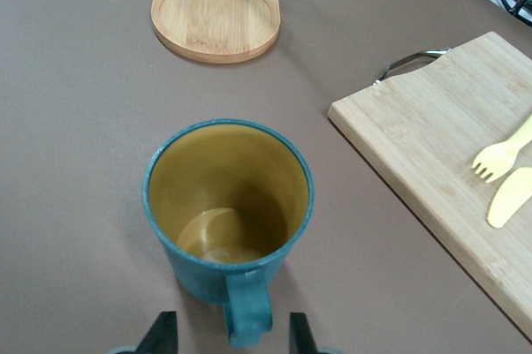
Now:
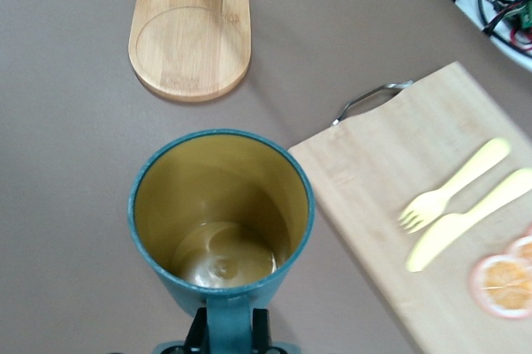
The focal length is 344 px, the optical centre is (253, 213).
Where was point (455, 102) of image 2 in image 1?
[500, 66]
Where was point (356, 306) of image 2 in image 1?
[431, 272]
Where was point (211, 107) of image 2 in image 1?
[241, 68]
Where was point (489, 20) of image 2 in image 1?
[511, 6]
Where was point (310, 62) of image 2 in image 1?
[341, 33]
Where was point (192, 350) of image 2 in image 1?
on the gripper
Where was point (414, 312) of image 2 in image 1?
[506, 275]
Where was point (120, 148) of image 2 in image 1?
[141, 104]
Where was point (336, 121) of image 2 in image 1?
[377, 81]
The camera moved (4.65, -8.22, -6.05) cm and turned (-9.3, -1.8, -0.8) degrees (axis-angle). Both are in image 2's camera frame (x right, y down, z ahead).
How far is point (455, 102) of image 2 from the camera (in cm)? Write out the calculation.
Match in image 1: (500, 66)
Lens distortion: small
With the camera's turn undone = (500, 66) rotated by (9.3, 1.8, 0.8) degrees = (543, -6)
Parallax in y = -6 − 102 = -108 px
Pixels from centre = -6 − 213 = -219 px
Depth = (focal length × move down − pixels from centre × move ahead) / parallax = (344 × (-8.22) − (-219) × (-6.05)) / (-108) = (-2827.68 − 1324.95) / (-108) = -4152.63 / (-108) = 38.5 cm
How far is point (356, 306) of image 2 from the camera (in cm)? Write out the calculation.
Match in image 1: (431, 272)
Lens distortion: small
With the camera's turn undone = (431, 272) rotated by (9.3, 1.8, 0.8) degrees = (442, 219)
Parallax in y = 219 − 306 = -87 px
Pixels from centre = 219 − 213 = 6 px
Depth = (focal length × move down − pixels from centre × move ahead) / parallax = (344 × (-8.22) − 6 × (-6.05)) / (-87) = (-2827.68 − (-36.3)) / (-87) = -2791.38 / (-87) = 32.1 cm
